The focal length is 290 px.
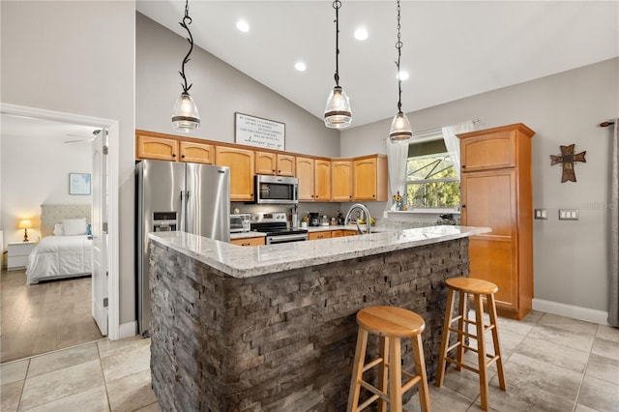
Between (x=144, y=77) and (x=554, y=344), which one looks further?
(x=144, y=77)

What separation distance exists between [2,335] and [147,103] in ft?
9.47

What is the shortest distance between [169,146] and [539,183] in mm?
4552

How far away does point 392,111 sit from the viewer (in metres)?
4.88

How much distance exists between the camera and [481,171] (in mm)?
3539

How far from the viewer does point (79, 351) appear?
262 centimetres

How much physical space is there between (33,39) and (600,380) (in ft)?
17.2

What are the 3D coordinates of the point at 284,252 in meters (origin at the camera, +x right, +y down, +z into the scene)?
(-0.11, 0.21, 1.34)

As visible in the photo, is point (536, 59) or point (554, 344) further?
point (536, 59)

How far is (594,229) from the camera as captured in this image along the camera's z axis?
321 cm

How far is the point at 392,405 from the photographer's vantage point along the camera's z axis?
1.32m

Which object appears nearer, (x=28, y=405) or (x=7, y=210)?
(x=28, y=405)

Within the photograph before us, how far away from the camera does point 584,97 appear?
326 centimetres

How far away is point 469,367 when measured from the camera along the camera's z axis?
6.65ft

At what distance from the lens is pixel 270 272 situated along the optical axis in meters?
1.11

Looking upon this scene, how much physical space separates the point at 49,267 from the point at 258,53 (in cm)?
480

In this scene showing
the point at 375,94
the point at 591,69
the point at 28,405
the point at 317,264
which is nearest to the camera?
the point at 317,264

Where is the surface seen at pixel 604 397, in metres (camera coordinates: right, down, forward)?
(1.99, 1.29, 2.00)

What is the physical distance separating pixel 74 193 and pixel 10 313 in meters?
3.81

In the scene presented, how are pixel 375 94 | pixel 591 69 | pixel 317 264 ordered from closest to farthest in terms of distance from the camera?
pixel 317 264 < pixel 591 69 < pixel 375 94

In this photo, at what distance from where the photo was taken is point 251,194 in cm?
444

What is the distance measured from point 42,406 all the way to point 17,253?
5389 mm

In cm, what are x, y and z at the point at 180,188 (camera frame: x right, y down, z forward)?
(-140, -19, 321)
